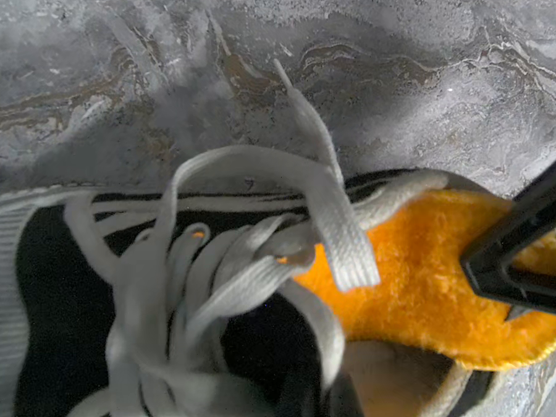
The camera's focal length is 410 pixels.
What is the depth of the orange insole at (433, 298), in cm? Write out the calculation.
True size ≈ 5.2 cm
Opposite edges: (392, 216), (468, 367)
Size in the image = sqrt((468 - 392)^2 + (367 - 216)^2) = 169 px
Distance = focal length * true size / size in the image = 410 * 5.2 / 169 = 12.6 cm
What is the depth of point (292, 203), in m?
0.137
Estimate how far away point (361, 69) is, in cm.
22.3
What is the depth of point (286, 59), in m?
0.207
